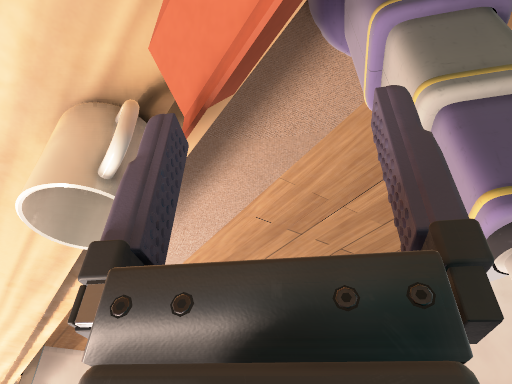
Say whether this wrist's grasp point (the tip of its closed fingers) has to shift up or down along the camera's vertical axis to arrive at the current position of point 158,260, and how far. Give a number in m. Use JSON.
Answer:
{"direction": "down", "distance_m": 0.046}

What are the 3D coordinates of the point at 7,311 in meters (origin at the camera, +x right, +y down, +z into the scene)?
(-0.465, 0.224, 0.662)

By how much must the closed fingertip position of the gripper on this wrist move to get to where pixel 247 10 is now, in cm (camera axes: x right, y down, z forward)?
(-0.9, -3.6, -0.5)

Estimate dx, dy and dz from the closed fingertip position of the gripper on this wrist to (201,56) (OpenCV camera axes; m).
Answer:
(-0.028, -0.028, 0.015)

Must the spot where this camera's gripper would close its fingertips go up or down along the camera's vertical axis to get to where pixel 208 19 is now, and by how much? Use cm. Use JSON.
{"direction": "up", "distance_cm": 4.0}

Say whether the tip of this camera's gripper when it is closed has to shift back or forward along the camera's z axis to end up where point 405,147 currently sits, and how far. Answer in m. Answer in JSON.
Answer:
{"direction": "back", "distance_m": 0.030}

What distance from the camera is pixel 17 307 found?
646 millimetres

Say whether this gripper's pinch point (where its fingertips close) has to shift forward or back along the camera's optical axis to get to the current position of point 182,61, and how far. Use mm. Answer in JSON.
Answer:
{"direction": "forward", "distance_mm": 24}

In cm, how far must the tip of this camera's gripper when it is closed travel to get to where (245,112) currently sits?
139.1

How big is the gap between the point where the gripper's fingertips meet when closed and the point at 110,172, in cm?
15.4

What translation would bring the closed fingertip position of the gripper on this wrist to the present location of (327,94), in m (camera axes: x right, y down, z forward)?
(0.281, -0.365, 1.291)

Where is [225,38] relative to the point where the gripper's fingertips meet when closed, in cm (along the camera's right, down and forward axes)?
(-1.8, -3.1, 0.4)

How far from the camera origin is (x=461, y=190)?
51.7cm

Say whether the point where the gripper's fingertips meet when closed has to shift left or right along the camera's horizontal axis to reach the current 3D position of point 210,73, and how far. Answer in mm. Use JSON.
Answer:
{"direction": "left", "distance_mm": 24}

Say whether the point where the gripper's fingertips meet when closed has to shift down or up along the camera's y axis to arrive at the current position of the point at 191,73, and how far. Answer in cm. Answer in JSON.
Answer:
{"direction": "up", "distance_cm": 2.3}

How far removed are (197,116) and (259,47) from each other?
0.046m

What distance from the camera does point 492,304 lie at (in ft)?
0.228

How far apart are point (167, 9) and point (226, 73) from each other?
55mm

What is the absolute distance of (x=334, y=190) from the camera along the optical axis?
76.09 inches

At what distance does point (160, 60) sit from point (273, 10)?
74mm
